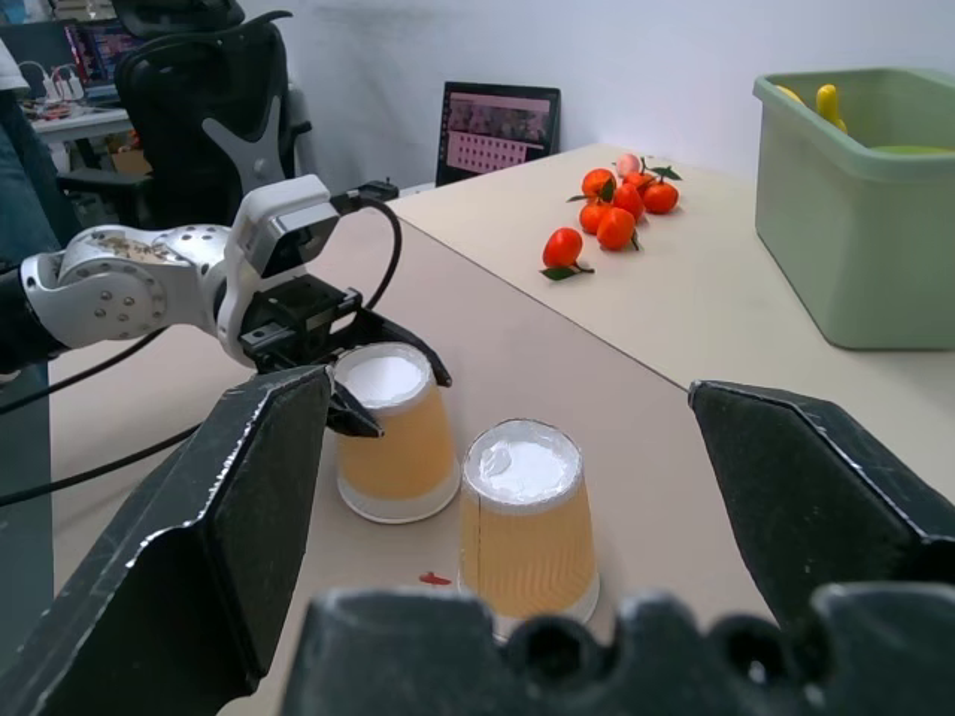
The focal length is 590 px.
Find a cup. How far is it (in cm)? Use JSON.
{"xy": [399, 476], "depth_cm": 32.3}
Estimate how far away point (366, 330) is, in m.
0.373
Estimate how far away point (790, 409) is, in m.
0.075
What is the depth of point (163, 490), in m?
0.061
